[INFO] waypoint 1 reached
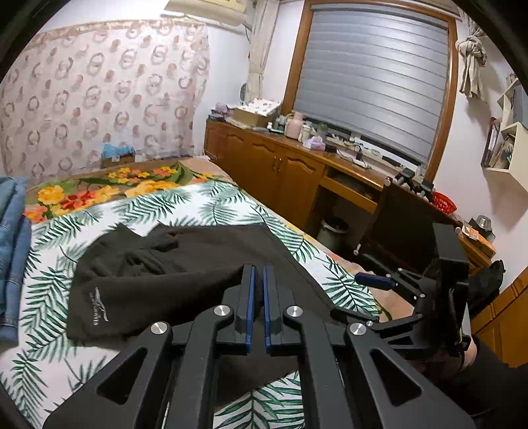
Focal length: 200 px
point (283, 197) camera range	150.9 cm
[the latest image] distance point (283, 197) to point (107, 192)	117.1 cm
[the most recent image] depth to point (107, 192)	80.1 cm
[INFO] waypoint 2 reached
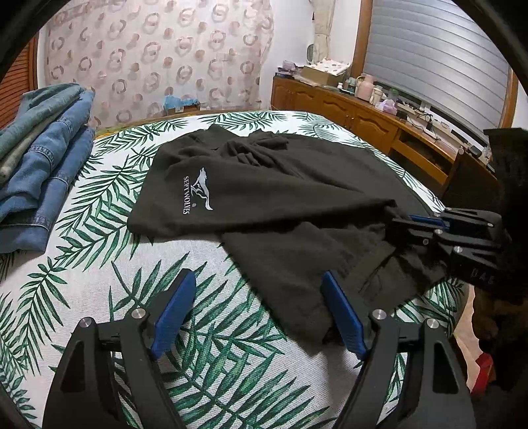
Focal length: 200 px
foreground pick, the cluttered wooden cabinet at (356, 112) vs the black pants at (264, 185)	the black pants
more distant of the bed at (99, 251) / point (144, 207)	point (144, 207)
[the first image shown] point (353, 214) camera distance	142.0 cm
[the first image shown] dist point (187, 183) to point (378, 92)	149.3 cm
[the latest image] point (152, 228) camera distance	13.2 cm
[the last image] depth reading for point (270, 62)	155.2 cm
